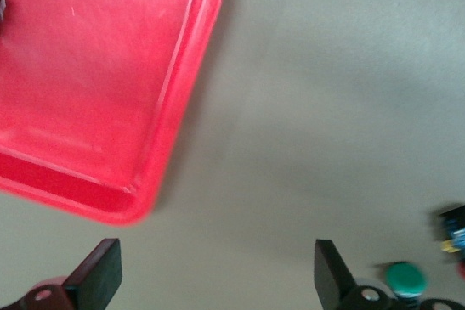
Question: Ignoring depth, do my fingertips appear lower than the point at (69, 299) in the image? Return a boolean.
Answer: false

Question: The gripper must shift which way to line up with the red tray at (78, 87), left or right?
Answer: left

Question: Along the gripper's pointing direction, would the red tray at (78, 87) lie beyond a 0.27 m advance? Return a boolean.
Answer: false

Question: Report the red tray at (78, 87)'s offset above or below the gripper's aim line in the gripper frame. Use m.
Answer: up 0.094 m

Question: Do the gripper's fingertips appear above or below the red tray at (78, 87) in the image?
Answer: below

